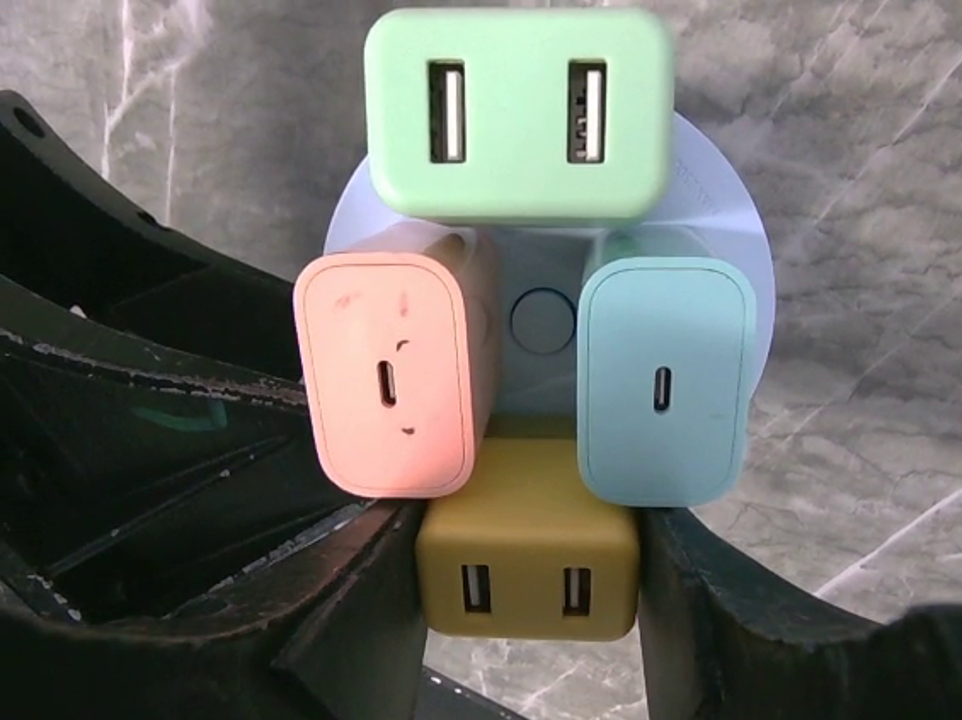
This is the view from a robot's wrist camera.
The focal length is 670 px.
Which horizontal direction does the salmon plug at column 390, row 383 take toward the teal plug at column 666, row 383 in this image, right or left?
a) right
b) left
a) right
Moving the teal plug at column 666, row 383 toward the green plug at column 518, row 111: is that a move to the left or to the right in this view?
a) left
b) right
a) left
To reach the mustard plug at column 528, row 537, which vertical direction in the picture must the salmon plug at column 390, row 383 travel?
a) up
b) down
b) down
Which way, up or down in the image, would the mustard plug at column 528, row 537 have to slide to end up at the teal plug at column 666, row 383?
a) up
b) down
a) up
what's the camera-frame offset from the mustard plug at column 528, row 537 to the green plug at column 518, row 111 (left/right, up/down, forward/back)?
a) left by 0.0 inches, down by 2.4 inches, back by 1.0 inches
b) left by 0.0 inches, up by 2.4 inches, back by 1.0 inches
b) left by 0.0 inches, up by 2.4 inches, back by 1.0 inches
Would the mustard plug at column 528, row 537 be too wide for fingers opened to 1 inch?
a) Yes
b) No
a) Yes
